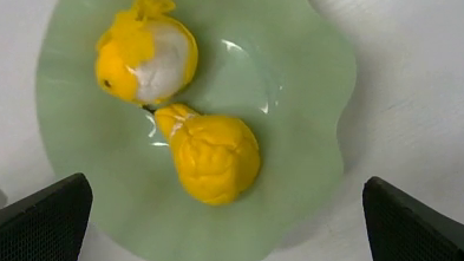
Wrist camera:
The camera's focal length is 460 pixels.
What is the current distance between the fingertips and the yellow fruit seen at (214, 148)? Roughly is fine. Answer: ~16 centimeters.
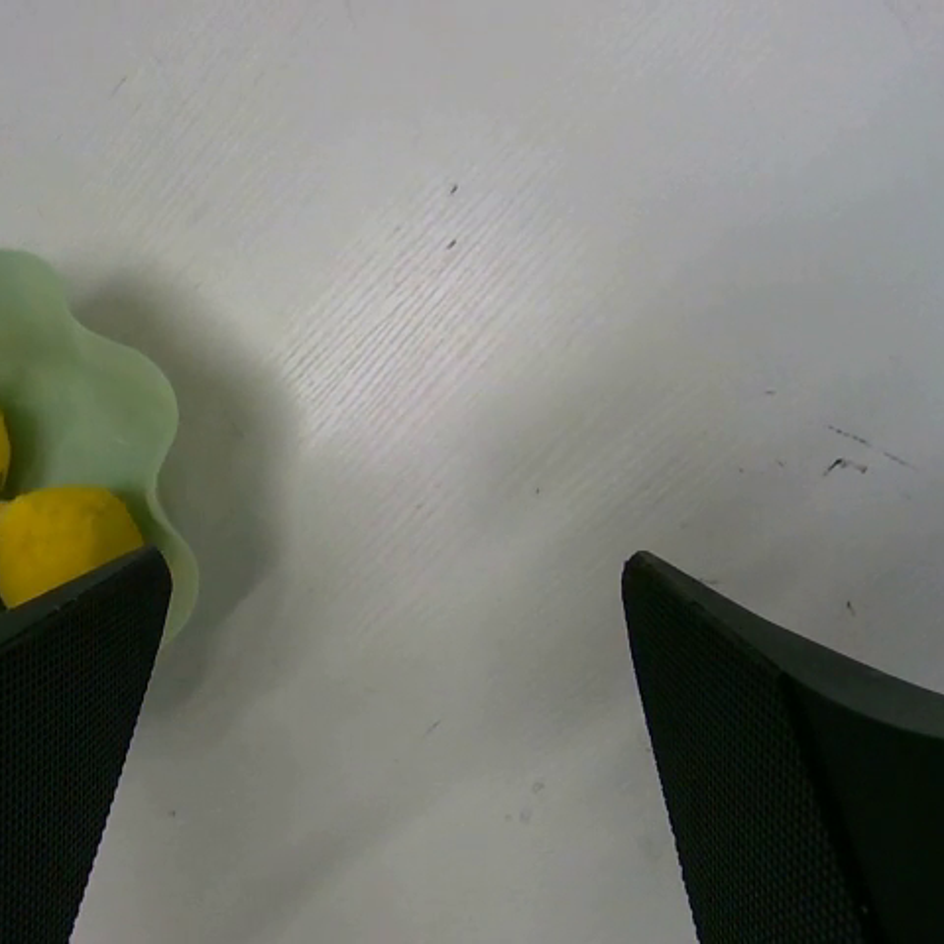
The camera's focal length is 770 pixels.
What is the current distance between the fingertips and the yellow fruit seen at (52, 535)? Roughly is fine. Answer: ~22 centimeters.
